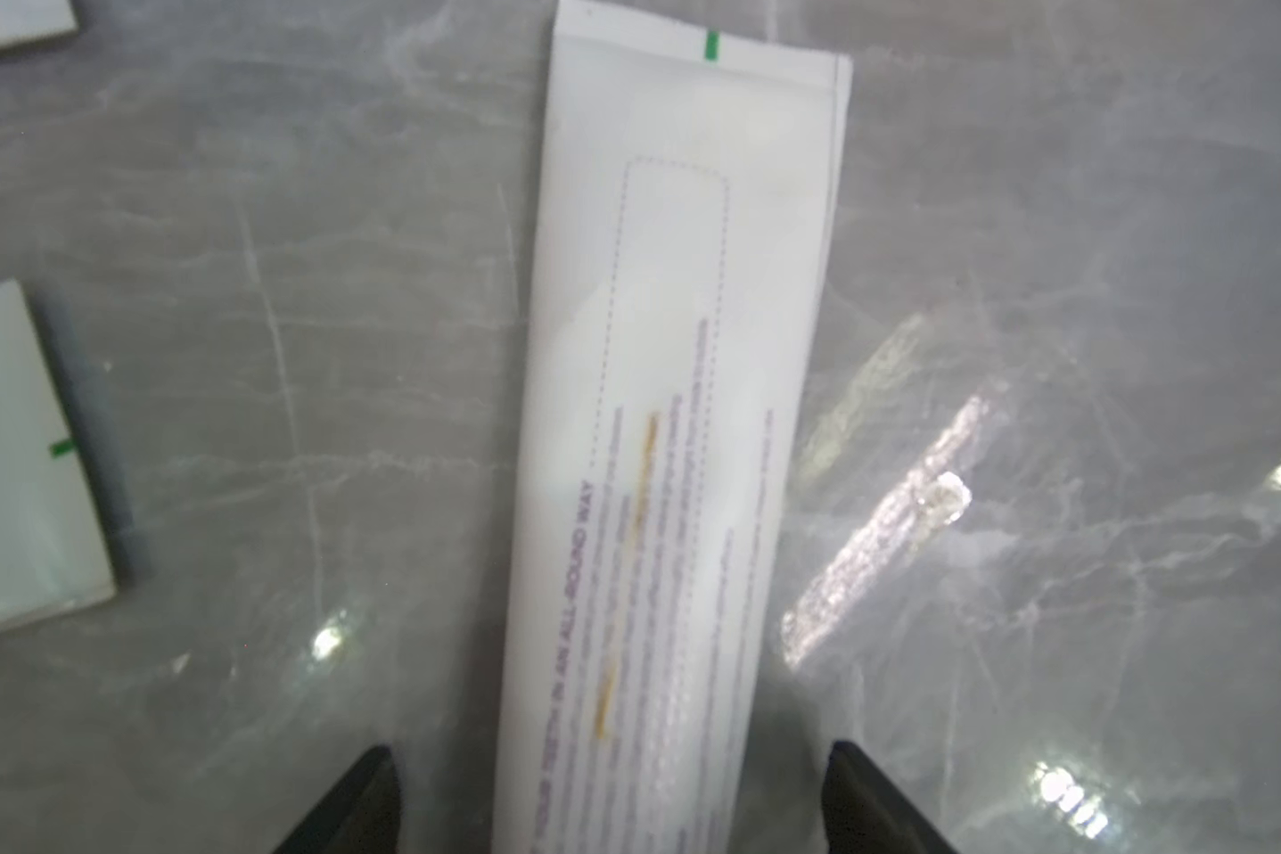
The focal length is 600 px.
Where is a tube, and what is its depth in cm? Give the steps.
Pixel: (669, 431)
Edges: (516, 486), (782, 515)
Apparent size = √((782 − 516)² + (515 − 486)²) = 268 px
Real size ≈ 4.0 cm
Distance from the camera = focal length × real size ÷ apparent size = 600 × 4.0 ÷ 268 = 9.0 cm
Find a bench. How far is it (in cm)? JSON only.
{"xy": [1123, 235], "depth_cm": 10.4}
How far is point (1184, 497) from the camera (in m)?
0.10
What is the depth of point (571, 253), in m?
0.09
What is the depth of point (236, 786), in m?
0.10
